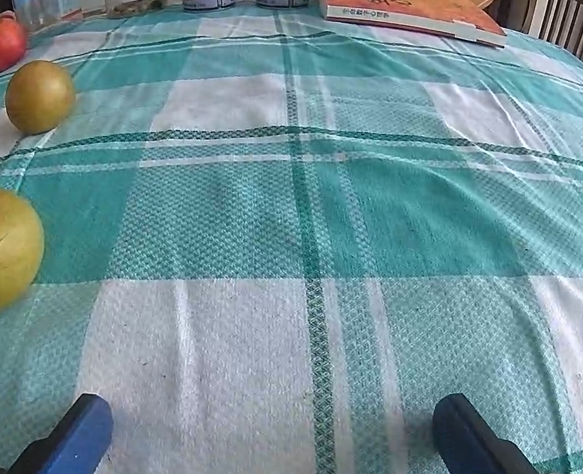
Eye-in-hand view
Which is closer to the camera if you compare the surface at (140, 281) and the surface at (111, 428)?

The surface at (111, 428) is closer.

Which is closer to the camera if you compare the surface at (272, 46) and the surface at (393, 428)?

The surface at (393, 428) is closer.

Which is closer to the camera if you compare the surface at (51, 338) and the surface at (324, 135)?

The surface at (51, 338) is closer.

need distance the surface at (111, 428) to the surface at (330, 367)
Use centimetres.

7.0 cm

Not the pixel distance, the real one: how far is the surface at (140, 281) from the surface at (272, 46) in centimetres?

approx 24.5 cm

